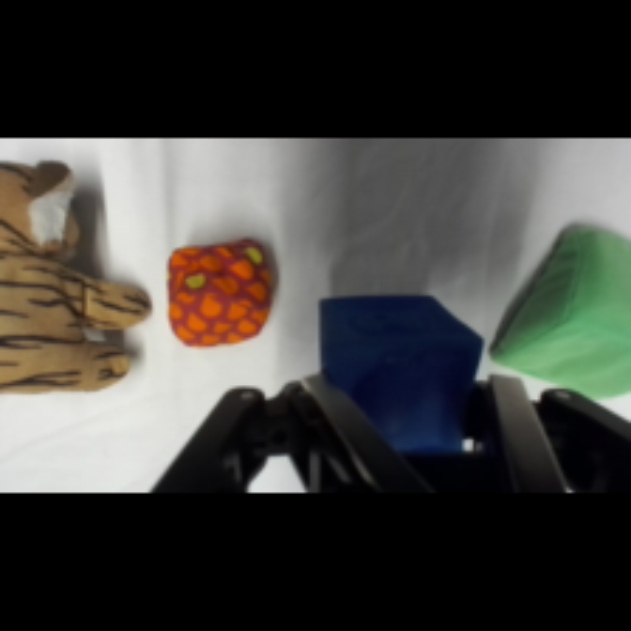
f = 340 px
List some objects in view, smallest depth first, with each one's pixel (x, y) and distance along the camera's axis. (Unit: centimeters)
orange patterned bean bag: [221, 294]; 17.3 cm
striped tiger plush toy: [46, 305]; 18.2 cm
green cube: [570, 328]; 18.3 cm

